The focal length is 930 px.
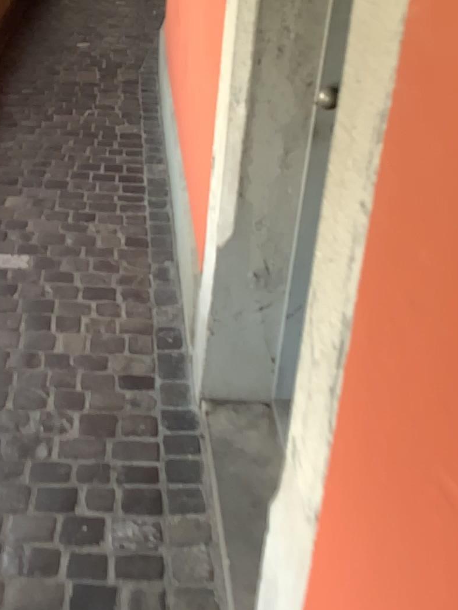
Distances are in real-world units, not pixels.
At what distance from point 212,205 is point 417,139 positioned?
1.67 metres

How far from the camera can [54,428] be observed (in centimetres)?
228

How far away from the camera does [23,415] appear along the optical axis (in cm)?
231

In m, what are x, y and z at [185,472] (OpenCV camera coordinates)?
(-0.10, 0.39, 2.20)

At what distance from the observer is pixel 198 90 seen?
2.93 meters

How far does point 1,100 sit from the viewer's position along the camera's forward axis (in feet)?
14.3

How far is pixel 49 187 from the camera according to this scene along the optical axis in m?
3.51

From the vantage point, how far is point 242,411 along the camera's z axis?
2380 mm

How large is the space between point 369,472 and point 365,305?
0.16 m

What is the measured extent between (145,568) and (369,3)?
4.37 ft

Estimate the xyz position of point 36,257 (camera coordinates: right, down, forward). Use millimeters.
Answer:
(-632, -155, 3009)

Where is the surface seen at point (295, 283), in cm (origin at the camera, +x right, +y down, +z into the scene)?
(16, -5, 221)

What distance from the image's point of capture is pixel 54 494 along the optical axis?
2.09 metres

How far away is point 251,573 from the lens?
6.26ft

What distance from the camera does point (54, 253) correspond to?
3.04 meters

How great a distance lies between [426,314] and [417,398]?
71 millimetres
